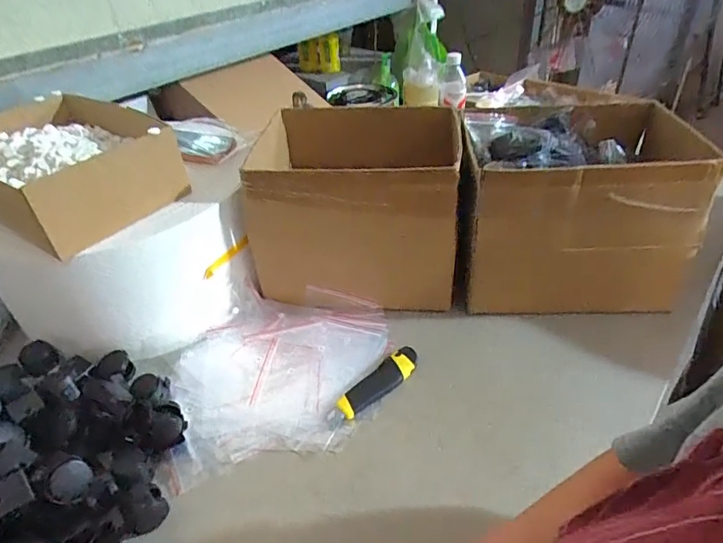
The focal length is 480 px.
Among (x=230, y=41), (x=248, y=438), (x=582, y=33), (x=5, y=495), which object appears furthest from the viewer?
(x=582, y=33)

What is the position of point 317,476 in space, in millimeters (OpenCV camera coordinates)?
(-51, 241, 561)

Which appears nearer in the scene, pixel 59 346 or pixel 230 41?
pixel 59 346

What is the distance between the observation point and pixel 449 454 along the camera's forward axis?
1.898 feet

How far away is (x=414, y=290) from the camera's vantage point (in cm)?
74.3

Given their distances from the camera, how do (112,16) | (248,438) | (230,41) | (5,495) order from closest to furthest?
(5,495) < (248,438) < (112,16) < (230,41)

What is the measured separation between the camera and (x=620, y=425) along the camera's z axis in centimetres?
57.9

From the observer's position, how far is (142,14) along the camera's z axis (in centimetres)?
88.5

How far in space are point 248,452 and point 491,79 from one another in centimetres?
150.2

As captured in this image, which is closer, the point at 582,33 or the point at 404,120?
the point at 404,120

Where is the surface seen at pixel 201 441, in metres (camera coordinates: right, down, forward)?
(-0.202, 0.214, 0.601)

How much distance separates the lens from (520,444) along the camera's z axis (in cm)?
57.9

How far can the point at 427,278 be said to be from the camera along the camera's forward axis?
0.727 m

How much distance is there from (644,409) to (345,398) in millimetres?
371

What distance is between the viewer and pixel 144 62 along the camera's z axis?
3.115 feet

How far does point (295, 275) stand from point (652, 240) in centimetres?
51.4

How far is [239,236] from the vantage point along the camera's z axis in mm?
735

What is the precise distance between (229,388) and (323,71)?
129.3 centimetres

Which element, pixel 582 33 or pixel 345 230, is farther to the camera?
pixel 582 33

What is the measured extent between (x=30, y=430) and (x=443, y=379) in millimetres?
509

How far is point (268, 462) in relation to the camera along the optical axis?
1.882 ft

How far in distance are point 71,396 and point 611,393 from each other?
67.4cm

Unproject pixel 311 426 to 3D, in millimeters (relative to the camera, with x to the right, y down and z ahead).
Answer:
(-64, 197, 607)
